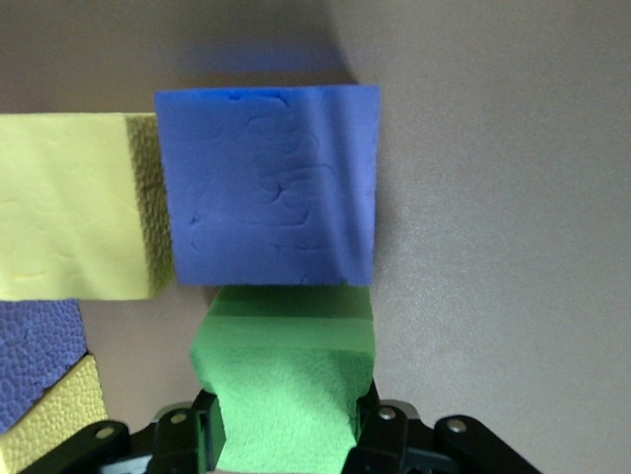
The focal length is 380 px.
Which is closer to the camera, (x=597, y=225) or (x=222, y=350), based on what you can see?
(x=222, y=350)

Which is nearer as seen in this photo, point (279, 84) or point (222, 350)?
point (222, 350)

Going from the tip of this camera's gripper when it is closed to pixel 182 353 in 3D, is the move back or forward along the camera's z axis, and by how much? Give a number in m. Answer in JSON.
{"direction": "forward", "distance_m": 0.036}

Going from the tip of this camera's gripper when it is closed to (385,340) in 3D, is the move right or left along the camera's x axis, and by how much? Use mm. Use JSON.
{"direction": "right", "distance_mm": 45}

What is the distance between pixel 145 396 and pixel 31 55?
0.173 meters

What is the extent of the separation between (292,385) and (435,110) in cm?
12.1

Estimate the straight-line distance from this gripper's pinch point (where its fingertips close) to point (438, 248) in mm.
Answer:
87

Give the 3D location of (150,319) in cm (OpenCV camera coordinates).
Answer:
(-8.6, 4.1, 19.5)

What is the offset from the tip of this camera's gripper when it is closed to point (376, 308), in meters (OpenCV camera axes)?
(0.039, -0.025, 0.024)

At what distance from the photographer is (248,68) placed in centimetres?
15.6

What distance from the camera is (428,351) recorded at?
0.637ft

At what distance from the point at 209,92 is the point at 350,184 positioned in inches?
1.79

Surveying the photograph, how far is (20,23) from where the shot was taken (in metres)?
0.154

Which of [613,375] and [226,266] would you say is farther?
[613,375]

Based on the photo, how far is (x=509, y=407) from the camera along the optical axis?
0.203 m

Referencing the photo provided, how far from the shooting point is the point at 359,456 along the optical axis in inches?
3.48

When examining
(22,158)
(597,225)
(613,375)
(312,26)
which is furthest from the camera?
(613,375)

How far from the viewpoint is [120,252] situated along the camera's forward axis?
118 millimetres

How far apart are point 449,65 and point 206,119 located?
0.103m

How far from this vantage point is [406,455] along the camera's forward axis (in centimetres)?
10.2

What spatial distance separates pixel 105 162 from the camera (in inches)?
4.33

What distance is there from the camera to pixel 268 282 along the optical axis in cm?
11.8

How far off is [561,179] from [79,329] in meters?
0.241

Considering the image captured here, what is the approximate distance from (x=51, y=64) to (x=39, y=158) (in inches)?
2.95

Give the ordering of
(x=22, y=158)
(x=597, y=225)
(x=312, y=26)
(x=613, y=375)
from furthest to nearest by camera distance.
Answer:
1. (x=613, y=375)
2. (x=597, y=225)
3. (x=312, y=26)
4. (x=22, y=158)

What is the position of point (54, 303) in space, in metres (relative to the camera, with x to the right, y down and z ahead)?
(-0.123, 0.030, 0.176)

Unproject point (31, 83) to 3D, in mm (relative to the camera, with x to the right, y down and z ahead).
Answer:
(-122, -66, 161)
